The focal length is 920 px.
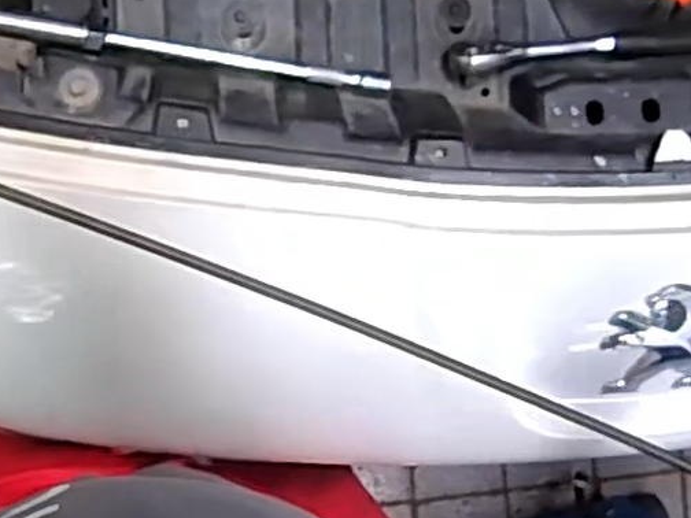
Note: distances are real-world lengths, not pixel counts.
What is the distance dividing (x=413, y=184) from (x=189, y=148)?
0.451 ft

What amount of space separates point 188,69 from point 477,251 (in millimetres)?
224

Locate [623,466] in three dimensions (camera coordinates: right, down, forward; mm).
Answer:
(463, 345, 1510)

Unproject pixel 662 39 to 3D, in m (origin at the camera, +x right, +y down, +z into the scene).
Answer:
(0.223, -0.155, 0.635)

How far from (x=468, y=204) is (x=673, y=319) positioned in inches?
6.12

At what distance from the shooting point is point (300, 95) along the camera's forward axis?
1.945ft

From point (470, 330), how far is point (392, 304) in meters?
0.055

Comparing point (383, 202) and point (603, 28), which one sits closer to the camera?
point (383, 202)

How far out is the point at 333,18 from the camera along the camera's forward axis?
630 mm

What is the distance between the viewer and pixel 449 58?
0.626m

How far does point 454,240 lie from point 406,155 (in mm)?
63

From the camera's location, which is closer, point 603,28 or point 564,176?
point 564,176

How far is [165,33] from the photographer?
620 millimetres

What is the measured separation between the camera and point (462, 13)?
642 millimetres

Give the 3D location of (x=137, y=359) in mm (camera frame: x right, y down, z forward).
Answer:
(-129, 63, 581)

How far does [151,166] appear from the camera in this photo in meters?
0.555

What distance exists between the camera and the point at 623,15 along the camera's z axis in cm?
66.2

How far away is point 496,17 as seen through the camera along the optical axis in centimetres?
64.4

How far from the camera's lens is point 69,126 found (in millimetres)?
559

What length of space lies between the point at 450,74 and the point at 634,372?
23.9 centimetres
